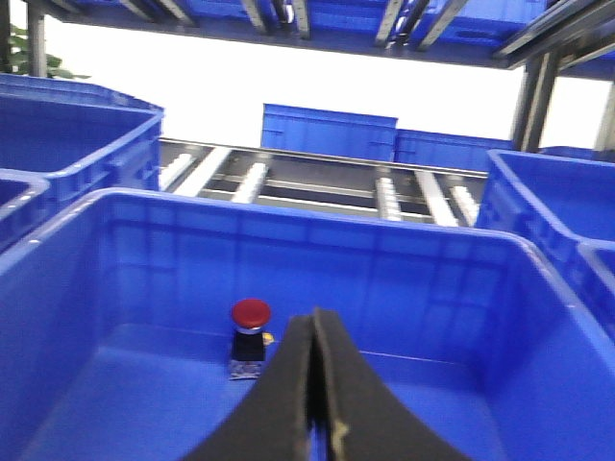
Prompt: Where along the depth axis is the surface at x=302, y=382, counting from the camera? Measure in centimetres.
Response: 8.3cm.

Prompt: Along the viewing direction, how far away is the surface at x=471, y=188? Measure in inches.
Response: 42.1in.

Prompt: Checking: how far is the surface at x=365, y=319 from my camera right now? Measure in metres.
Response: 0.494m.

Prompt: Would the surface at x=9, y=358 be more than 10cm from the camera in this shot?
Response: Yep.

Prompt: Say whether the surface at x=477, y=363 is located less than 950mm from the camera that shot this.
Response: Yep.

